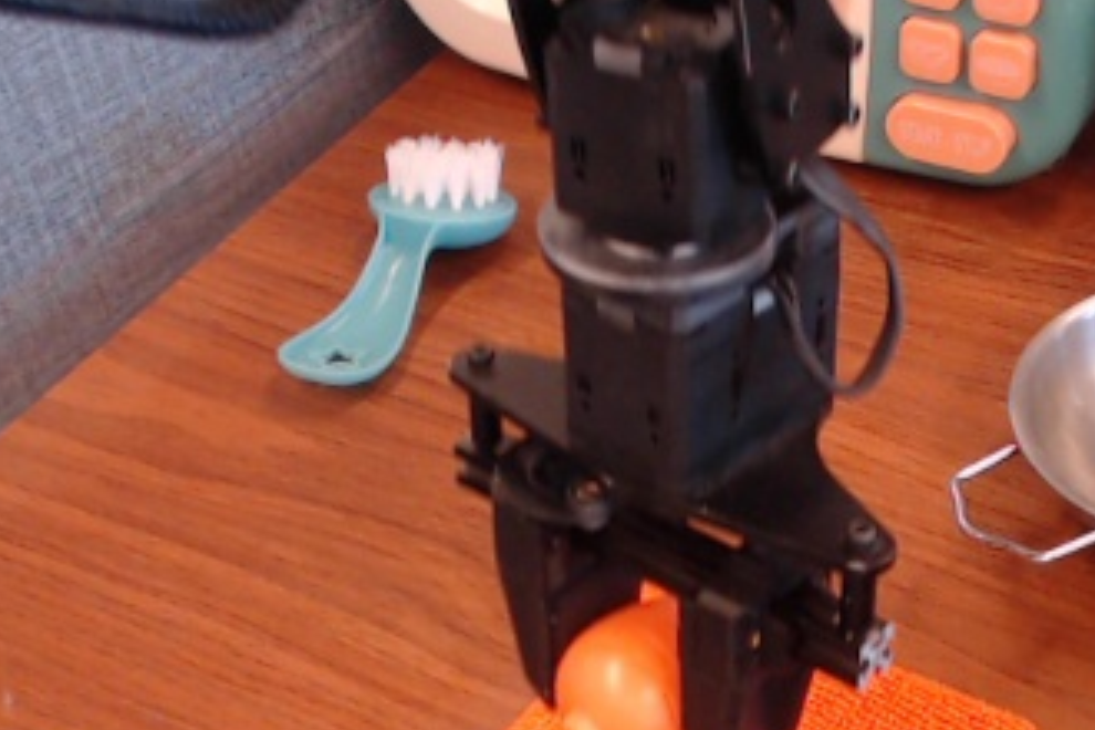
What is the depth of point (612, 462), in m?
0.361
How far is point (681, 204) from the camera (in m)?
0.323
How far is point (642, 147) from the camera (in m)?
0.320
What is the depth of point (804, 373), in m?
0.371
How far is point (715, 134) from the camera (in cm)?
31.9
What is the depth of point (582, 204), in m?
0.331
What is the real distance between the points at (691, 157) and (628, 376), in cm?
4.5
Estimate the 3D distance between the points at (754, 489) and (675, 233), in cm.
5.2
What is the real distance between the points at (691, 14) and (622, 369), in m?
0.061
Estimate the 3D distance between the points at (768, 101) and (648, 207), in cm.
2.7
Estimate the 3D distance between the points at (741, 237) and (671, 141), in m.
0.025
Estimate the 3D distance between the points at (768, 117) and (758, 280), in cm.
3.7
